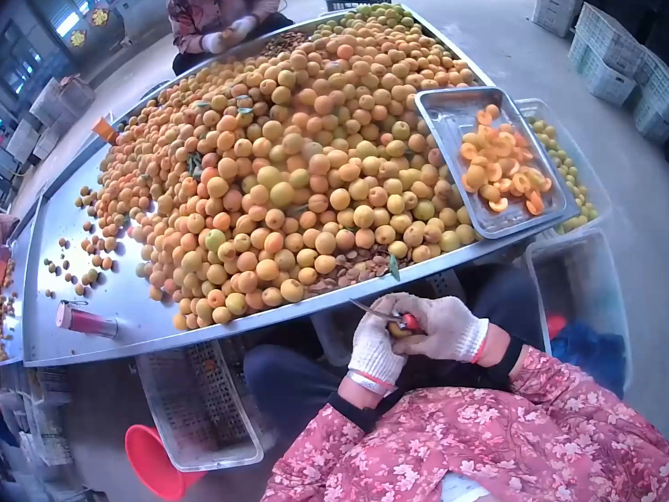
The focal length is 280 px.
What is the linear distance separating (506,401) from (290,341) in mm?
468

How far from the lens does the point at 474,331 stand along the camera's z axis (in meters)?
0.318

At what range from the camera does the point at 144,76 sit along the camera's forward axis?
193.5cm

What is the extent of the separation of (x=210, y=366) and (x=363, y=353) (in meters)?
0.846

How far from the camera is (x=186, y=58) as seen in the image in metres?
0.891

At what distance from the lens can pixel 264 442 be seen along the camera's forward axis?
2.036 ft

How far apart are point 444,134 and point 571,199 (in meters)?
0.333

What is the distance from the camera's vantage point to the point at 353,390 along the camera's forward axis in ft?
1.047

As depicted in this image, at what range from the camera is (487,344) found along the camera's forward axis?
306mm

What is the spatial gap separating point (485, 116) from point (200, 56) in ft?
3.687

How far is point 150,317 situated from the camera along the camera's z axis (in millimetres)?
603

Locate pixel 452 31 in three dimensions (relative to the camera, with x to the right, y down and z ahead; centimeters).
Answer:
(76.3, -145.4, 129.7)

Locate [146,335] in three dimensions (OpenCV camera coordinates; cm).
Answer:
(-48.3, 21.6, 57.2)

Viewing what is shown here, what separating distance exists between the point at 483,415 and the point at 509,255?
83.3cm

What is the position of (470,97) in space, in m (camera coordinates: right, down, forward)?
(0.317, -0.361, 0.529)

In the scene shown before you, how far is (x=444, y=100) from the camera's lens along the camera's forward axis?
0.535m

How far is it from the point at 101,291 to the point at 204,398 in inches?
21.74

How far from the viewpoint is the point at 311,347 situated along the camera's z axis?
0.616 m
